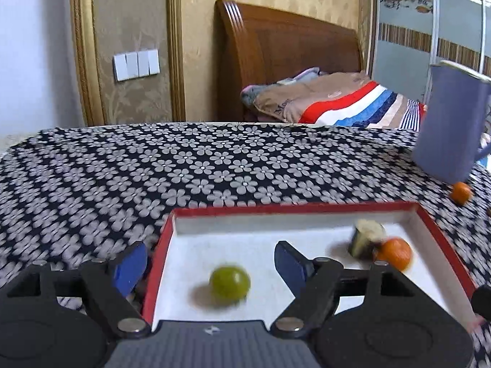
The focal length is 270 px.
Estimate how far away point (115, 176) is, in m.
0.400
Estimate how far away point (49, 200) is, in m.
0.348
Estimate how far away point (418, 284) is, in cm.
21.3
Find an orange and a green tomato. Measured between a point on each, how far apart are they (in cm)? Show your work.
Orange: pixel (394, 251), depth ≈ 21.8 cm
Green tomato: pixel (228, 281), depth ≈ 21.3 cm
Offset in the image plane ≈ 17.0 cm
Depth offset = 21.8 - 21.3 = 0.5 cm
Distance = sqrt(offset in the image plane^2 + depth offset^2) = sqrt(17.0^2 + 0.5^2) = 17.0 cm
